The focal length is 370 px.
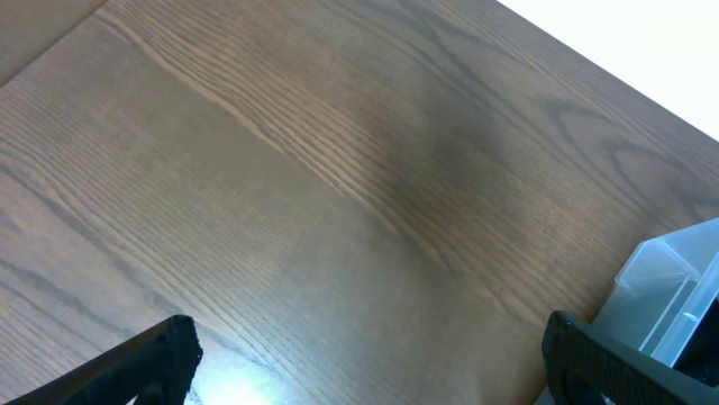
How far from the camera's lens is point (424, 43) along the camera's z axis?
0.470 meters

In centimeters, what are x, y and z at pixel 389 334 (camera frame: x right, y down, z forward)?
(2.8, 13.4, 37.2)

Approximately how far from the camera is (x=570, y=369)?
8.6 centimetres

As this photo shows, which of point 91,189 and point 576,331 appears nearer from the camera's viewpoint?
point 576,331

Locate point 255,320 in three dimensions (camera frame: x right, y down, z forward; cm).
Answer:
(-10.6, 11.7, 36.4)

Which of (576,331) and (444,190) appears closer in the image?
(576,331)

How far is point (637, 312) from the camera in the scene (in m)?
0.342

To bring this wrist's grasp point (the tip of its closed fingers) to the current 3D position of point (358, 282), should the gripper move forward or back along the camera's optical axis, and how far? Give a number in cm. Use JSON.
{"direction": "forward", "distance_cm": 28.7}

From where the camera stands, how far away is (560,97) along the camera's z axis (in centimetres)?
46.7

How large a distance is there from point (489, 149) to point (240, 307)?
0.331 metres

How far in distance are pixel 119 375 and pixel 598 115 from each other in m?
0.549

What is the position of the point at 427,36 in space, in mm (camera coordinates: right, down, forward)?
(85, -217, 473)

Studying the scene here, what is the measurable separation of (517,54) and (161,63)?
0.447m

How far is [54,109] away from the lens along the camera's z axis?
1.317 feet

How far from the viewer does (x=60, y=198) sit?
14.84 inches

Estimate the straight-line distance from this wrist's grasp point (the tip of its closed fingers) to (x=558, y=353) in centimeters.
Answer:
5.1

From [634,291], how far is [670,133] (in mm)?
229

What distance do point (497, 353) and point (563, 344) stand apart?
1.068ft

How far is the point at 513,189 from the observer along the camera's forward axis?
0.427m

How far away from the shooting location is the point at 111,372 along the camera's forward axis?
0.066 metres

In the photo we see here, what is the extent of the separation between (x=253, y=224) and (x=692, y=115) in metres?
0.567

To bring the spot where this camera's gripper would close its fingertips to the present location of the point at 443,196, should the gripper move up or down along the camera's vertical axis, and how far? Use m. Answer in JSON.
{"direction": "up", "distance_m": 0.042}

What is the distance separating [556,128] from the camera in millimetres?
454

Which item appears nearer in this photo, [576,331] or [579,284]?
[576,331]

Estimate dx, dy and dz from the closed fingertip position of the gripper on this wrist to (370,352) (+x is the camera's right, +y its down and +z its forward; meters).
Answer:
(0.009, 0.116, 0.270)

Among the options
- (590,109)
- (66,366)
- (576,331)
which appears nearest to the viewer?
(576,331)

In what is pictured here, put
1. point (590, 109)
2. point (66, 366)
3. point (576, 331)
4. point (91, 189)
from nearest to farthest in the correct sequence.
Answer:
point (576, 331)
point (66, 366)
point (91, 189)
point (590, 109)
